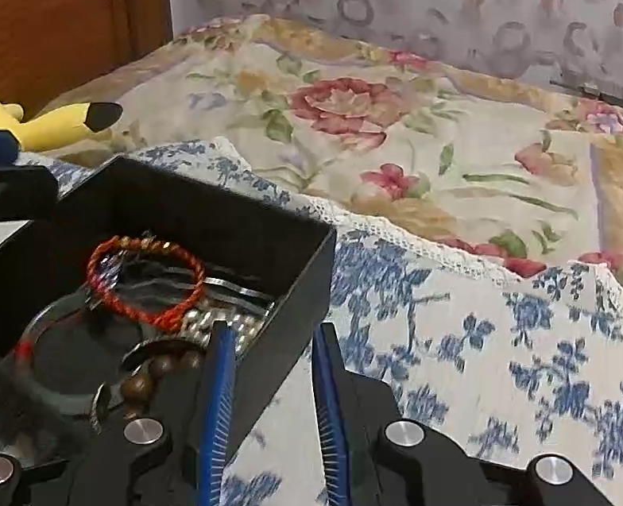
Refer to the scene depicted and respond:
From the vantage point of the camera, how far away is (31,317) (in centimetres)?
21.7

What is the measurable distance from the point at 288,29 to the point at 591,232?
3.185ft

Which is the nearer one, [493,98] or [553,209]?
[553,209]

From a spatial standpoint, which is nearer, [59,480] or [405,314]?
[59,480]

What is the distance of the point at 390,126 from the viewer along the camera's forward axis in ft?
3.195

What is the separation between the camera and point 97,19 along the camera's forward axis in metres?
1.071

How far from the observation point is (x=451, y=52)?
1.839 meters

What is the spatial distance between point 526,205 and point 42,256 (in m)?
0.764

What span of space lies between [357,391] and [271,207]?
0.131m

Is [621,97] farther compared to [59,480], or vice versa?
[621,97]

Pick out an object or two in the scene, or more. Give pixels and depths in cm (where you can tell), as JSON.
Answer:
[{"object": "red braided bracelet", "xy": [144, 280]}, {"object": "silver bangle", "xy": [56, 317]}, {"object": "black open box", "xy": [269, 254], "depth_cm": 22.8}]

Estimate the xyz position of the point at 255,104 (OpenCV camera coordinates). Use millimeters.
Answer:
(-118, -318, 1011)

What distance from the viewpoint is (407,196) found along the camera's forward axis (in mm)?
784

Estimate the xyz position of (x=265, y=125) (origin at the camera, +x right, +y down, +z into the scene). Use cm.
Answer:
(-9.1, -25.3, 94.6)

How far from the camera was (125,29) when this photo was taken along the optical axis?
3.908 feet

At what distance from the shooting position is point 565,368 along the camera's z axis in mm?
219

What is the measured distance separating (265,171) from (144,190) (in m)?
0.577

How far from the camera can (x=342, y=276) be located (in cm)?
26.3
